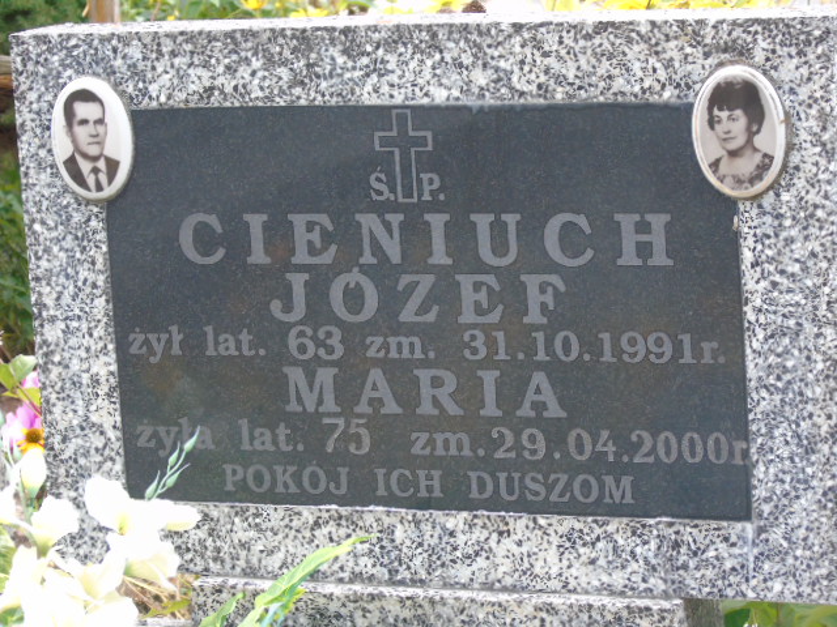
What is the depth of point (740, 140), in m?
2.915
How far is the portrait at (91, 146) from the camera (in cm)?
315.0
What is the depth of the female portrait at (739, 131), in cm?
292.1
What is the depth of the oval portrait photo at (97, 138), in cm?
315.0
